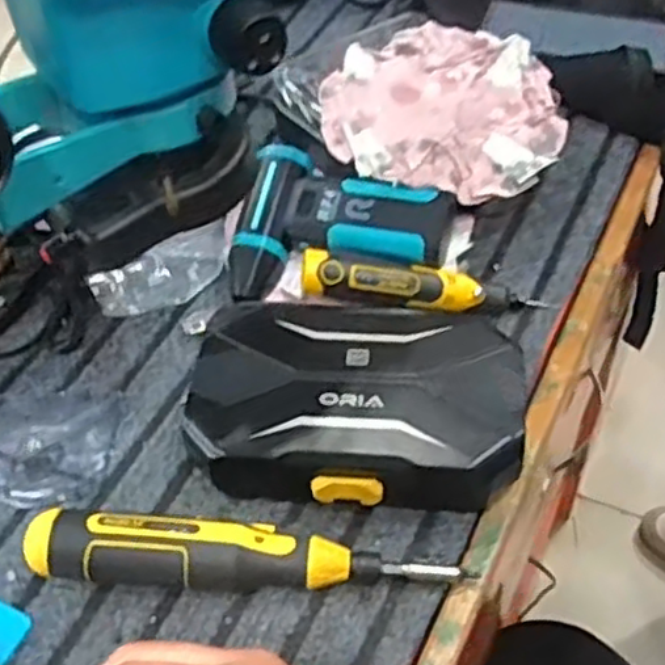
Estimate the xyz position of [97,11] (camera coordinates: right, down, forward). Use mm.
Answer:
(-95, -129, 360)

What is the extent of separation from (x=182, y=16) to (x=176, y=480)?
25.2 cm

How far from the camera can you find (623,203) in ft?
2.07

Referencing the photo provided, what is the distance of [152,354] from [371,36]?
0.39 m

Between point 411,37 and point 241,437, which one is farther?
point 411,37

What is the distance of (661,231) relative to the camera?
0.72 m

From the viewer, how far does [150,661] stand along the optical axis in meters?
0.33

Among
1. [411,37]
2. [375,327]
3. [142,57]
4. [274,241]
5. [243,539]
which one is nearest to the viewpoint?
[142,57]

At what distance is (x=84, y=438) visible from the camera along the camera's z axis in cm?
52.0

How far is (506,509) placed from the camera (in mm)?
468

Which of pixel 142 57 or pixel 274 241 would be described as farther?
pixel 274 241

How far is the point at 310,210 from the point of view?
573 millimetres

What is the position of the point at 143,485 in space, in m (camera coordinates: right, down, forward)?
(-0.109, 0.090, 0.494)

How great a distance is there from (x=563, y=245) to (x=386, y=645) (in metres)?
0.31

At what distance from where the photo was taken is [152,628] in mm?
437

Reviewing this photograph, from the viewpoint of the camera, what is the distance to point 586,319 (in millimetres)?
561

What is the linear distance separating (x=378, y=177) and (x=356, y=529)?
22.9 cm

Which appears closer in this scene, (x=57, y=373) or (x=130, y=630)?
(x=130, y=630)

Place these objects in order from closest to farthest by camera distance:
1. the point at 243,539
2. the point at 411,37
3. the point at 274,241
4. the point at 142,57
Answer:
the point at 142,57, the point at 243,539, the point at 274,241, the point at 411,37

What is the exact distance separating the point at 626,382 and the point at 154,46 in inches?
50.84

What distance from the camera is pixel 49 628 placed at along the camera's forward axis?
17.37 inches

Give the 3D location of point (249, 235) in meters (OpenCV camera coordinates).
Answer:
(-0.053, -0.062, 0.565)

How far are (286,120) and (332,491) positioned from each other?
0.32 metres
